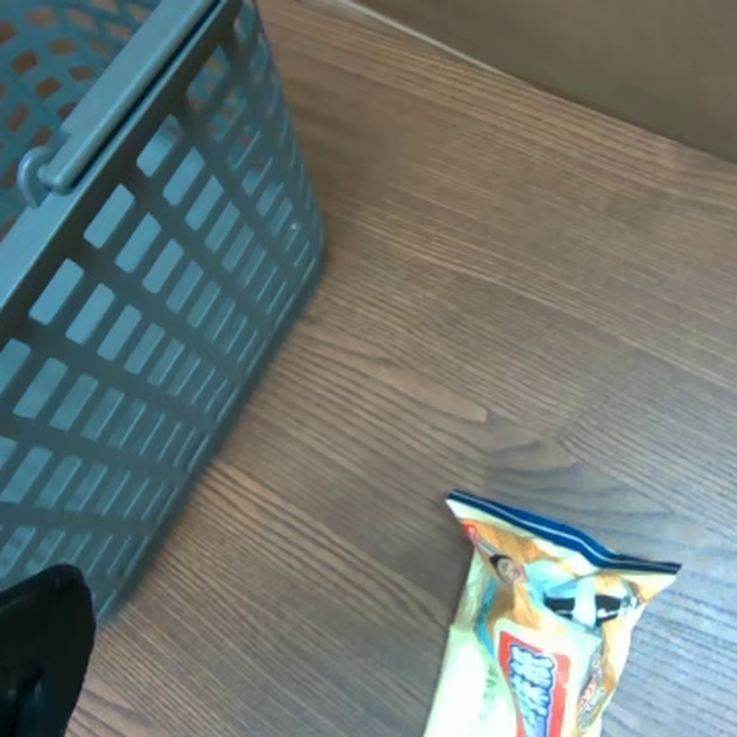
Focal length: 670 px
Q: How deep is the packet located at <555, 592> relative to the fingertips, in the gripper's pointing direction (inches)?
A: 7.6
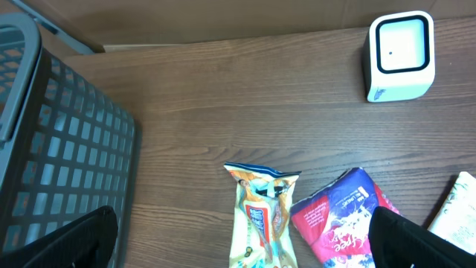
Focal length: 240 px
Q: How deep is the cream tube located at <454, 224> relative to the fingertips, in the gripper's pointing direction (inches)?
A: 6.8
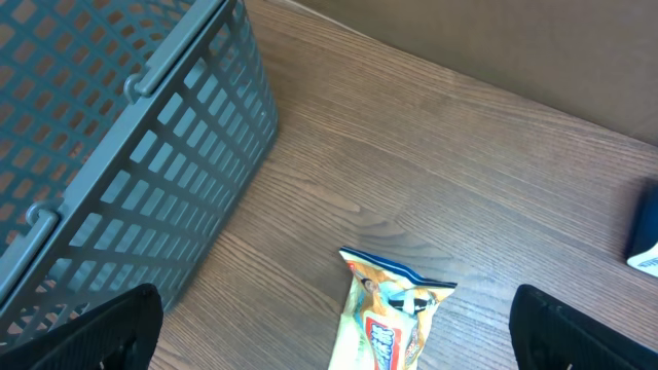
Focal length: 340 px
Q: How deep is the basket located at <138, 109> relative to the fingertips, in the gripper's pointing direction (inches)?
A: 5.8
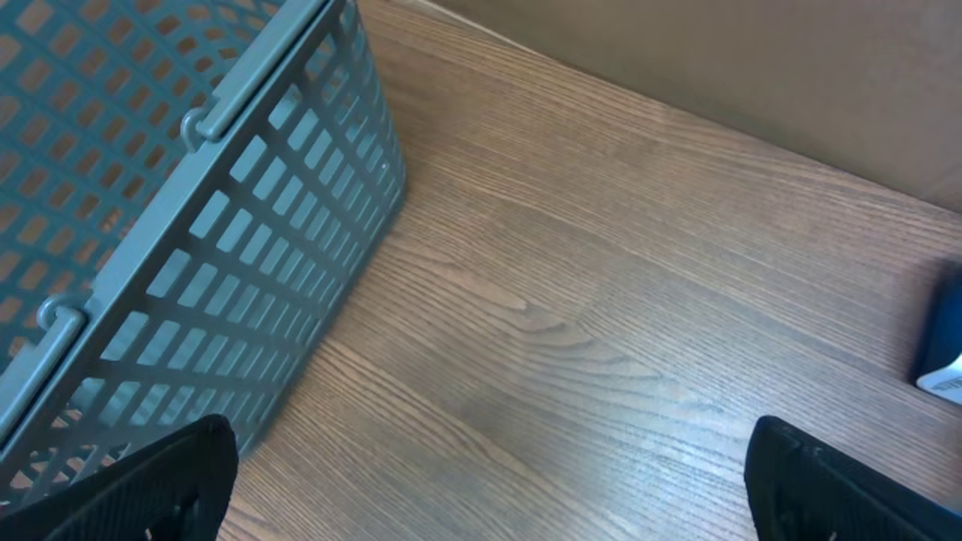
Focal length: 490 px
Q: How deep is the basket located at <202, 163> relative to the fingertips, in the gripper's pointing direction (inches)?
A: 6.0
